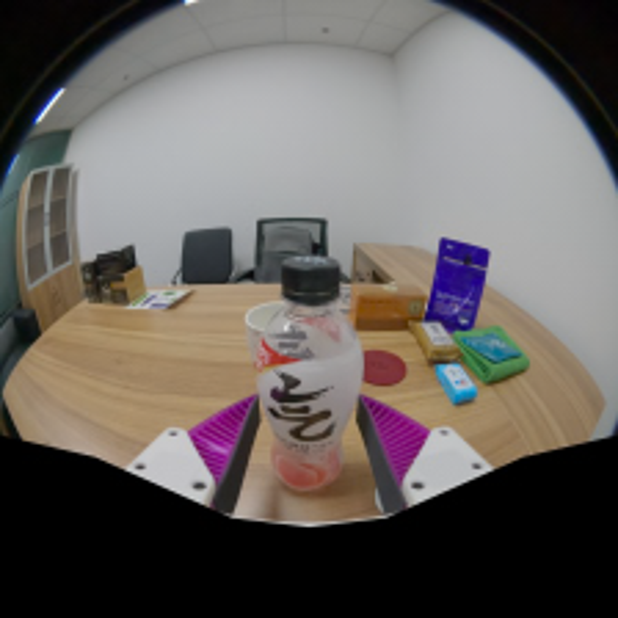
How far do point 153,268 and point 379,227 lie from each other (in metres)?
1.895

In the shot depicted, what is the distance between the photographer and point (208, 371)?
1.151 feet

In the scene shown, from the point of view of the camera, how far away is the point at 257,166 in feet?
4.926

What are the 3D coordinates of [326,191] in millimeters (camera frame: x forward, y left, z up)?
(1602, -126, 842)

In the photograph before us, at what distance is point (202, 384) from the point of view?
32.0 centimetres

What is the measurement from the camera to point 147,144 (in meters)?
1.289

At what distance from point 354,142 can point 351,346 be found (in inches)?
72.65

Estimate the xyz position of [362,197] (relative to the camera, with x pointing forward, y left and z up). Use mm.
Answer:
(1625, -394, 821)

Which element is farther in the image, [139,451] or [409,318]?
[409,318]

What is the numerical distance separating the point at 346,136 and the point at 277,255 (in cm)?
109.0

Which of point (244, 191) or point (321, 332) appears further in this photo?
point (244, 191)

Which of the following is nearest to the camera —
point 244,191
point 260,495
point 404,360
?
point 260,495

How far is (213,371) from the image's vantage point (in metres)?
0.351

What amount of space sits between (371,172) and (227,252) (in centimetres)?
118.3

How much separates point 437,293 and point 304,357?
457 millimetres

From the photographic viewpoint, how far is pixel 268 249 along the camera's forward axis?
4.144ft

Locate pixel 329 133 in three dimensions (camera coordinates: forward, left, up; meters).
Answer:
(1.419, -0.148, 1.275)

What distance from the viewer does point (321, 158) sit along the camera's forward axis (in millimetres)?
1501

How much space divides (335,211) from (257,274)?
79.8 centimetres

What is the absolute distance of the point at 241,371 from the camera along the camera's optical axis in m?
0.356

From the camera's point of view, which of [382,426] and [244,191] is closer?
[382,426]

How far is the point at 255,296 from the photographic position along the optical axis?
2.074 feet

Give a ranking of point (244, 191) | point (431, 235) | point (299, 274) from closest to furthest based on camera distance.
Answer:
point (299, 274) → point (431, 235) → point (244, 191)
